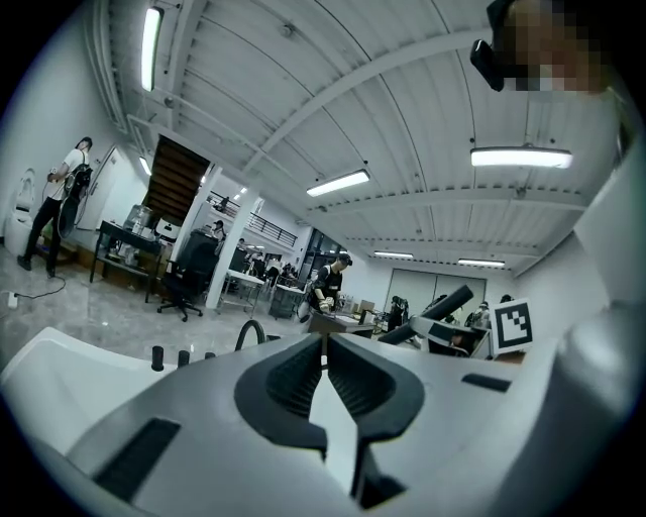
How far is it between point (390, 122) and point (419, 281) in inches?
174.03

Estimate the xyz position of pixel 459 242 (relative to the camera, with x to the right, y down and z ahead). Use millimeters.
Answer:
(3425, -374, 3045)

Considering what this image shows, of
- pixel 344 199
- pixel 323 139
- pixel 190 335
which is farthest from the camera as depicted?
pixel 344 199

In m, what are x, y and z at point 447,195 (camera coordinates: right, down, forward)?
(1.928, -0.963, 1.867)

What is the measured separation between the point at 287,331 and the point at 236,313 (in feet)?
3.66

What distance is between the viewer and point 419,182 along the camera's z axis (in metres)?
2.00

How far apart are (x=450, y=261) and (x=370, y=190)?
138.17 inches

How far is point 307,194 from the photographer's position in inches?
133.24

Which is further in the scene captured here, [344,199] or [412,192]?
[344,199]

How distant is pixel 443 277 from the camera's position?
4028 mm

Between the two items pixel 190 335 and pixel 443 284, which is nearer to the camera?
pixel 190 335

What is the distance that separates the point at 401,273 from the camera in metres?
4.66

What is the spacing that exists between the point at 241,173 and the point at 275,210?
3.54 meters

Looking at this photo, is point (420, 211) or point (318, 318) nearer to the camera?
point (318, 318)

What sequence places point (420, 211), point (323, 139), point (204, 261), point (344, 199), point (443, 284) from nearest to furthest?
1. point (323, 139)
2. point (204, 261)
3. point (420, 211)
4. point (344, 199)
5. point (443, 284)

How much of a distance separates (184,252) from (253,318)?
1969 millimetres

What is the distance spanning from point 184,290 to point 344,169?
121.12 inches

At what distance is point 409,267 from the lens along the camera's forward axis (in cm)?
452.4

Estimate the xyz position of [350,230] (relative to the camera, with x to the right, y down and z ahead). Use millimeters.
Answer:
(873, -836, 4609)

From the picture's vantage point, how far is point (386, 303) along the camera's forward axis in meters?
4.57

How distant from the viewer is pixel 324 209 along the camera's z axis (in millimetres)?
3051

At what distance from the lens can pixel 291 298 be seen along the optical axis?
381.3cm

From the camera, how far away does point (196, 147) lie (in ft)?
6.57
